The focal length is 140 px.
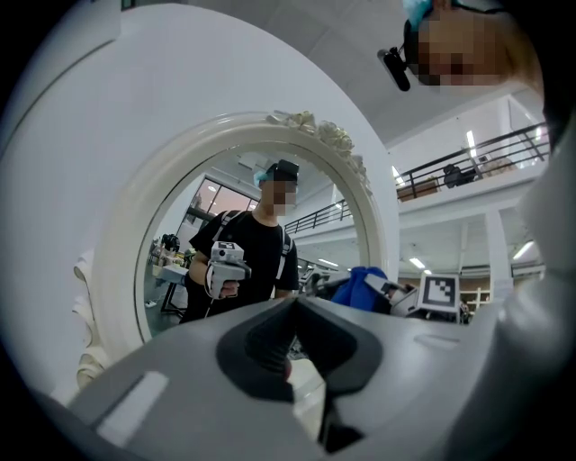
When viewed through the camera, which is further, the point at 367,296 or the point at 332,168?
the point at 332,168

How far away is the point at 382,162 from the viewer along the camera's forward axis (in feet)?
1.853

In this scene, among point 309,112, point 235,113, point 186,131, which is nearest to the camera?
point 186,131

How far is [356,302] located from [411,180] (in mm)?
3166

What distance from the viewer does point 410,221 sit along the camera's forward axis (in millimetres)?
1927

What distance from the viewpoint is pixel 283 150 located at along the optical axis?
0.907 ft

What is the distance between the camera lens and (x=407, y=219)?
1986 millimetres

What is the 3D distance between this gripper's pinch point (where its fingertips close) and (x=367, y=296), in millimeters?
213

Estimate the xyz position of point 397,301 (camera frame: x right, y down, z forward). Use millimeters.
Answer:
(170, 113, 171)

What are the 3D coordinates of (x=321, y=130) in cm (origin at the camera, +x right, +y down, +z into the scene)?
(6.6, -22.0, 25.2)

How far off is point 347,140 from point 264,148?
0.196 m

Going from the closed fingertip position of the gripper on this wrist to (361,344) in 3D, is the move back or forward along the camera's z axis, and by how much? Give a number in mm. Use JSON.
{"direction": "back", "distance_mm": 65}

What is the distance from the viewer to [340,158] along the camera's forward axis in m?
0.286

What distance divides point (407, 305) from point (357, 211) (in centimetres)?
25.3

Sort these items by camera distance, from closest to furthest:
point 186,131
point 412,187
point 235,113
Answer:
point 186,131 → point 235,113 → point 412,187

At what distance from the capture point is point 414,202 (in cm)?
186.0

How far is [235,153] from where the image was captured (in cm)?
21.6

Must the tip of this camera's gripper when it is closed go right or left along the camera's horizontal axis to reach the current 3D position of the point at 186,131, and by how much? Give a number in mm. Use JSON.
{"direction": "left", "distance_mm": 153}

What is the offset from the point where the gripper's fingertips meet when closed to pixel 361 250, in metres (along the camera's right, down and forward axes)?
(0.185, 0.001, 0.238)

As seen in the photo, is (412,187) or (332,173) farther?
(412,187)

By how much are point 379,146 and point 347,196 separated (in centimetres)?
55.7

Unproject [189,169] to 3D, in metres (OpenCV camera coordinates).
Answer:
(-0.146, -0.088, 0.158)

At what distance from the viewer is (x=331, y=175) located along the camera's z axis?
33.1cm

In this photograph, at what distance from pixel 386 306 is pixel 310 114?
407 millimetres

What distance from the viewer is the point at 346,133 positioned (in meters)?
0.276

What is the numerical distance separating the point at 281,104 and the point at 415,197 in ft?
9.679

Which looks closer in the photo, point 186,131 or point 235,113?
point 186,131
